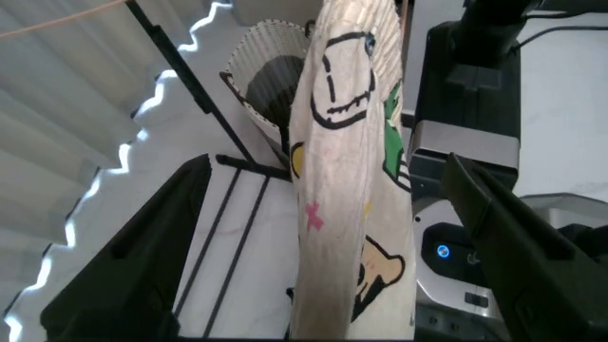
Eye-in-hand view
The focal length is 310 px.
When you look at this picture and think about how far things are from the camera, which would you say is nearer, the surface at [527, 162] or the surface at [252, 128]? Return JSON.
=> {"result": "surface at [527, 162]"}
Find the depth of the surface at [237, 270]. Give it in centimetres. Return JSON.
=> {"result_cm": 117}
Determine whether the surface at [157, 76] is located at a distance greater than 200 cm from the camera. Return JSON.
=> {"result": false}
